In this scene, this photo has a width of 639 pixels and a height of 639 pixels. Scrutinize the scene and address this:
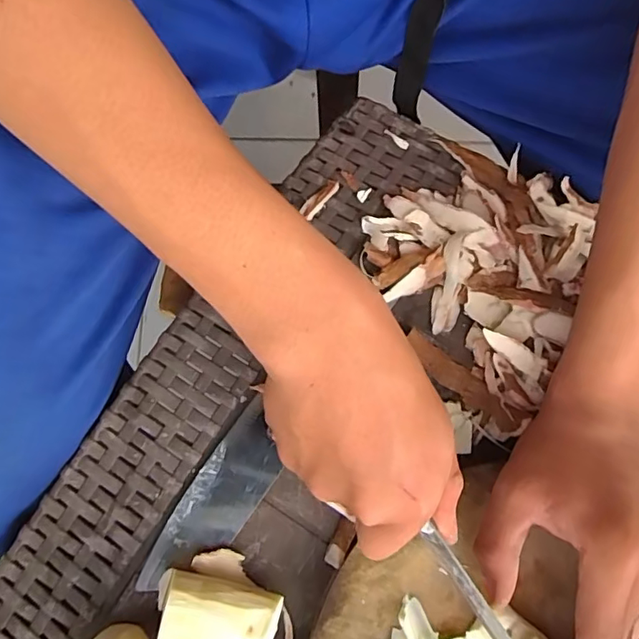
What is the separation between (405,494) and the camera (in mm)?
214

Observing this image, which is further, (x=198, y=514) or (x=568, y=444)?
(x=198, y=514)

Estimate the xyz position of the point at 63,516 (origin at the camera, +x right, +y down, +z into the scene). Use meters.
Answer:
(-0.140, 0.108, 0.287)

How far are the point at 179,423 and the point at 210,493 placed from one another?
44mm

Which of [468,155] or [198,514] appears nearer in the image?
[198,514]

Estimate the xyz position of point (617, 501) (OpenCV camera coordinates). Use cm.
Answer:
(13.3, 8.2, 23.2)

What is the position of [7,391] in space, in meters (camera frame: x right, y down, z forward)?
(-0.156, 0.036, 0.264)

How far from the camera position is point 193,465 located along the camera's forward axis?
0.973 ft

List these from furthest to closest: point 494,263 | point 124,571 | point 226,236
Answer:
1. point 494,263
2. point 124,571
3. point 226,236

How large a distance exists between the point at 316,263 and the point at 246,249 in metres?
0.027

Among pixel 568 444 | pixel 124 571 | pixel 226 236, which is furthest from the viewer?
pixel 124 571

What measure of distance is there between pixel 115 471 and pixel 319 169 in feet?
0.729

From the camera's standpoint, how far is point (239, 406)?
0.306m

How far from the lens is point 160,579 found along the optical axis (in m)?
0.275

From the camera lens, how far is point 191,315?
32.0 centimetres

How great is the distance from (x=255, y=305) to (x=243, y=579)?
165 millimetres

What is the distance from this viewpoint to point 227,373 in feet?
1.022

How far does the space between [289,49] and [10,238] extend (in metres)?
0.189

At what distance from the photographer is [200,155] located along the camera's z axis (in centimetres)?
18.8

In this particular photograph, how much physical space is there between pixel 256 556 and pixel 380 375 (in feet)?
0.476

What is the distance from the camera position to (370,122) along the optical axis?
0.356 m

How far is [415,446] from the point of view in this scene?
0.704 feet

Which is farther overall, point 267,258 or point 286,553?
point 286,553
